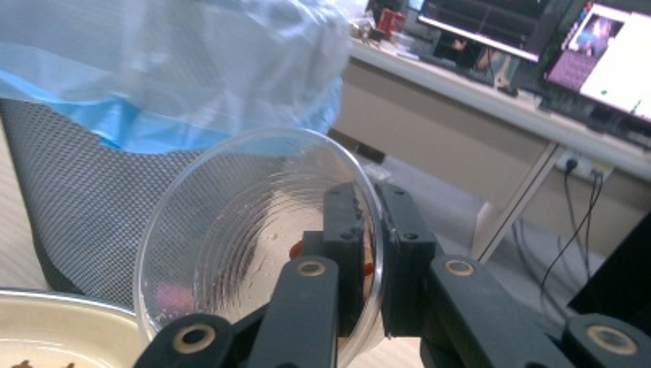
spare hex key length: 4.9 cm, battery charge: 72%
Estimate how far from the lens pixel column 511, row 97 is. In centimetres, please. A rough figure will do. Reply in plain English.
Seen from the camera, pixel column 511, row 97 lies at a depth of 141 centimeters.
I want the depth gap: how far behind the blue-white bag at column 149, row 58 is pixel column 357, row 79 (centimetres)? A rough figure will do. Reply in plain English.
Taking the blue-white bag at column 149, row 58 as the reference, pixel column 357, row 79 is farther away by 137 centimeters.
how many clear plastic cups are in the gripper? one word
One
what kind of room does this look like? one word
Office
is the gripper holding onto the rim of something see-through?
Yes, it is
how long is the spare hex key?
The spare hex key is 4.9 cm long.
